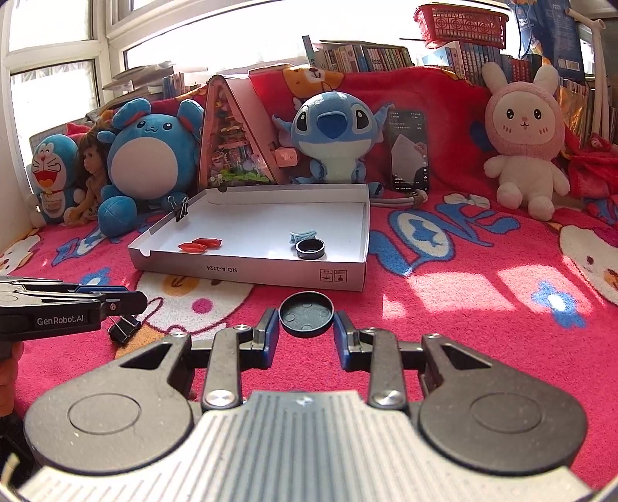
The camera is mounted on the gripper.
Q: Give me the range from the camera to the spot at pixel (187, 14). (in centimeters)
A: 61.9 cm.
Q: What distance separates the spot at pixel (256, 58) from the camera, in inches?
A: 27.4 in.
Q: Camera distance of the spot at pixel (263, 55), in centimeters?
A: 68.8 cm.
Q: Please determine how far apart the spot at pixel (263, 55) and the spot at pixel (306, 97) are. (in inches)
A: 13.0 in.
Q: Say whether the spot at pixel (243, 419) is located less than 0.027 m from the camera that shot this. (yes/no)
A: No.
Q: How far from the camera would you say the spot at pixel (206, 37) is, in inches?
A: 26.7 in.
